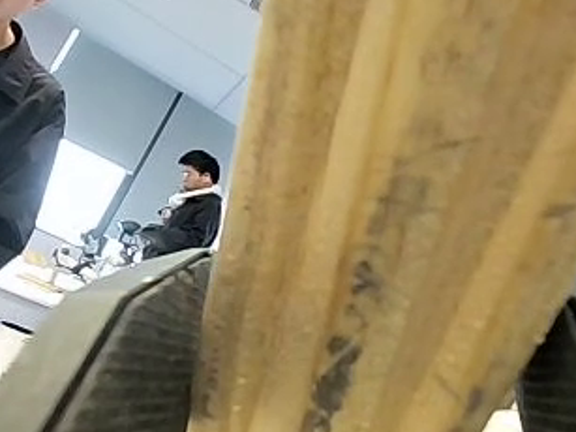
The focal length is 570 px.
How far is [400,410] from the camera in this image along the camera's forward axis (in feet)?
0.26

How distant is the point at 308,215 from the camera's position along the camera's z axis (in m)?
0.07

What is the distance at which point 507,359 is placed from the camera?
71 millimetres

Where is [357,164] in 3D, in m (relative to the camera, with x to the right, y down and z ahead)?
(0.008, -0.006, 0.068)

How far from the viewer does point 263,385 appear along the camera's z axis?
3.31 inches

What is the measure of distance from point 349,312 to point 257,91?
31 millimetres

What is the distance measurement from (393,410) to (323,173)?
0.04 meters

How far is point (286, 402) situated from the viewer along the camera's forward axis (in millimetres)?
84

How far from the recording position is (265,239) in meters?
0.07

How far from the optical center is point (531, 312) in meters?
0.07

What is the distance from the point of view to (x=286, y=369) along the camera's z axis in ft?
0.27

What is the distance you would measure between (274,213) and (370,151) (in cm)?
1.5

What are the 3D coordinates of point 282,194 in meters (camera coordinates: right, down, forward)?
(-0.001, -0.003, 0.073)

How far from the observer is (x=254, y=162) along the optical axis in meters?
0.07

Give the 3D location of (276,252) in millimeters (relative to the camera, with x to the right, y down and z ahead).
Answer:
(-1, 5, 75)
